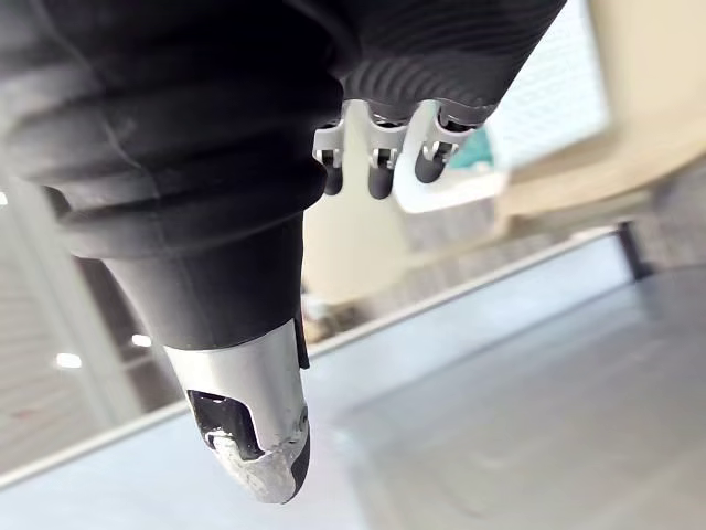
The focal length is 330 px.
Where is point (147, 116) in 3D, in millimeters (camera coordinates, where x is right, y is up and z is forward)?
(-24, 20, 41)

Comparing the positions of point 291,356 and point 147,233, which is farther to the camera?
point 291,356

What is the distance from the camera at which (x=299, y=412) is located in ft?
0.242

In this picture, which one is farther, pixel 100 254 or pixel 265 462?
pixel 265 462

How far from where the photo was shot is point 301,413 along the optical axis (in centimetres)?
7.5

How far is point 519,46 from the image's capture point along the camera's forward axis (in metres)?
0.066

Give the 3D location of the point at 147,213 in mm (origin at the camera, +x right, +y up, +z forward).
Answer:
(-28, 9, 47)

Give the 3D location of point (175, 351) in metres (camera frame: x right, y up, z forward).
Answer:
(-0.031, -0.014, 0.062)

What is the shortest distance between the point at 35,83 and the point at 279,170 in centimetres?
3.1

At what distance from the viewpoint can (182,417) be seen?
1.908 feet

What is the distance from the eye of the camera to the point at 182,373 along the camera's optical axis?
6.4 cm

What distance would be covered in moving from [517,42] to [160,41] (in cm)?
6.4

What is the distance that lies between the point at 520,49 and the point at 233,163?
6.2cm

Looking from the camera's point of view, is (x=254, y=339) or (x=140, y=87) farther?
(x=254, y=339)

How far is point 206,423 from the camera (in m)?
0.068

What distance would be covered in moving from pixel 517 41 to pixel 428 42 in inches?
0.72

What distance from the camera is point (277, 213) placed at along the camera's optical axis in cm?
5.4

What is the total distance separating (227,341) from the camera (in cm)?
6.0

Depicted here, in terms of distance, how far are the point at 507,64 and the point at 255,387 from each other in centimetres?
8.5

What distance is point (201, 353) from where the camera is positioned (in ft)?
0.198
